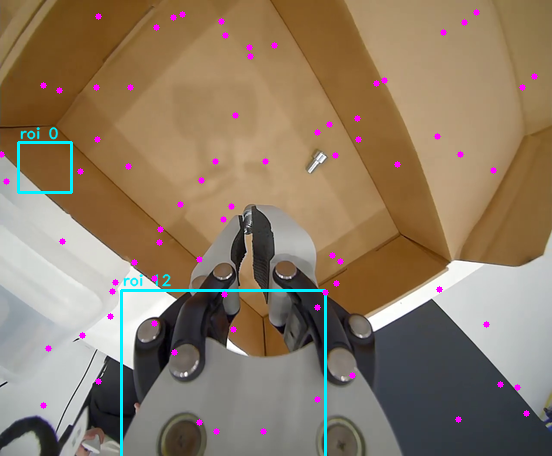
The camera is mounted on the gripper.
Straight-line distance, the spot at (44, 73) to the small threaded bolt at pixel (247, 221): 16.8 cm.
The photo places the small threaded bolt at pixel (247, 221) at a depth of 13.0 cm.
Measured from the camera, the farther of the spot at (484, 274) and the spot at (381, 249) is the spot at (484, 274).
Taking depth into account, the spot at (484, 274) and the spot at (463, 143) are 155.3 cm apart.
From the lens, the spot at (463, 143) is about 15.4 cm away.
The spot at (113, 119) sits 17.4 cm from the camera.
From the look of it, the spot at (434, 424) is 53.8 cm from the camera.
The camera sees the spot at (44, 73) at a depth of 12.5 cm.
